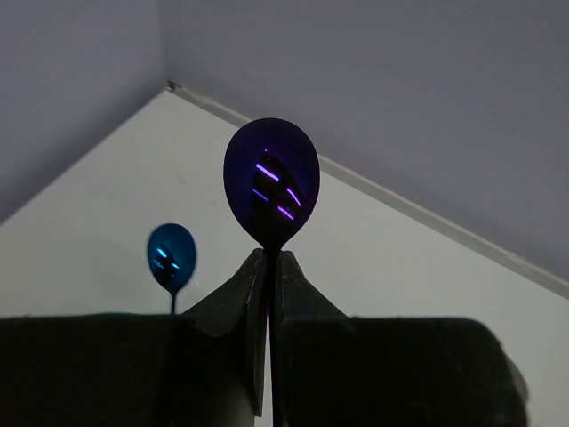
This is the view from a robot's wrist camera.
Identify the one closer to the camera: point column 104, row 247 or point column 75, row 379.
A) point column 104, row 247
B) point column 75, row 379
B
From the camera, how far is point column 211, row 254?
A) 419mm
B) 733mm
A
Point column 103, row 176 or point column 28, row 244, which one's closer?
A) point column 103, row 176
B) point column 28, row 244
B
Quick one: depth of point column 19, row 69?
A) 361mm
B) 1156mm
C) 2069mm
D) 646mm
A
What distance separates point column 52, row 33 from the camera?
A) 546mm
B) 374mm
C) 256mm
D) 176mm
B
Estimate how far point column 104, row 247 lies from point column 103, row 176 in the physical scene.
A) 106mm
B) 225mm
A
